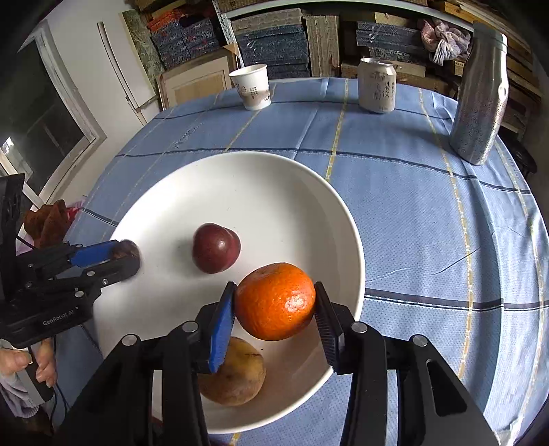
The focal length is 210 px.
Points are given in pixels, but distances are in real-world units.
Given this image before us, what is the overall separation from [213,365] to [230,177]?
0.633 ft

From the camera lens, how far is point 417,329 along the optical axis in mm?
121

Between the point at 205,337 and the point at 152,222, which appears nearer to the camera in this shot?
the point at 205,337

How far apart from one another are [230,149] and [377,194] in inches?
8.39

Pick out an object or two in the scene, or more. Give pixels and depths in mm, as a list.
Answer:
- dimpled round orange (275, 301): 93 mm
- smooth white plate (275, 178): 199 mm

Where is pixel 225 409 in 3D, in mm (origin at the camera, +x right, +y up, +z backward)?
(-33, -116, -100)

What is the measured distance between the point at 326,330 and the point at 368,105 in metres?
0.343

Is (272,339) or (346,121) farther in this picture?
(346,121)

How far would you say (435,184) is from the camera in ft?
0.603

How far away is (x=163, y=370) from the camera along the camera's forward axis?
49mm

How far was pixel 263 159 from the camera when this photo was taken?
20.1 cm

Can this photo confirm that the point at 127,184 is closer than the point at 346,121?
No

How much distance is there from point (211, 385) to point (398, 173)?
0.258 meters

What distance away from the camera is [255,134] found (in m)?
0.301

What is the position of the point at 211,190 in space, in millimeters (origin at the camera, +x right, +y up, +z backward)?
(-71, 48, -223)

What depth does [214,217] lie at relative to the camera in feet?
0.679

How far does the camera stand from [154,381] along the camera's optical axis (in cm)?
12.2

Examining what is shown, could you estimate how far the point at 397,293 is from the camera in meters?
0.141
